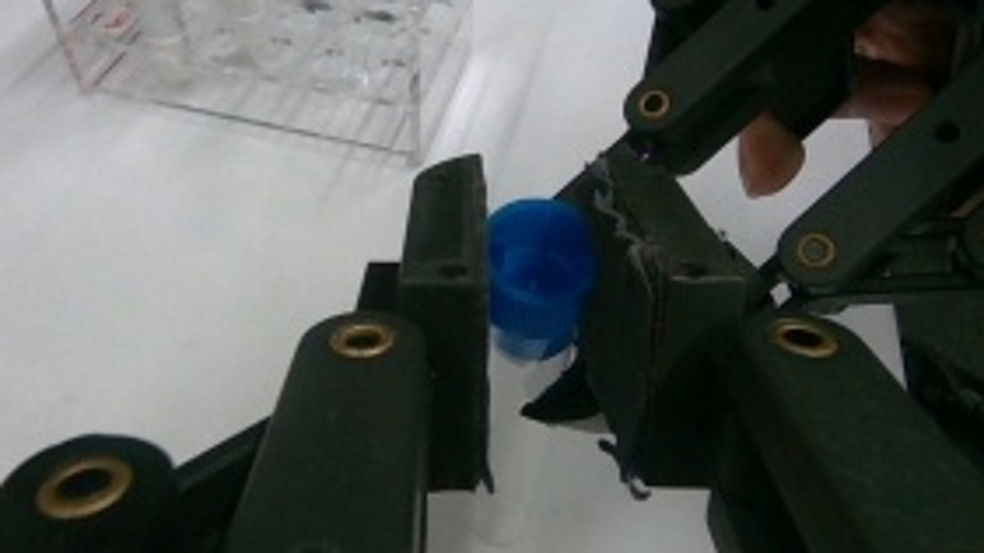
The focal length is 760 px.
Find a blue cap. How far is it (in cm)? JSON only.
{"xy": [541, 250], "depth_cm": 8.8}
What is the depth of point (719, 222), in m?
0.29
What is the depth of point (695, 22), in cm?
13.4
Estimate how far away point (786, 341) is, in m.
0.07
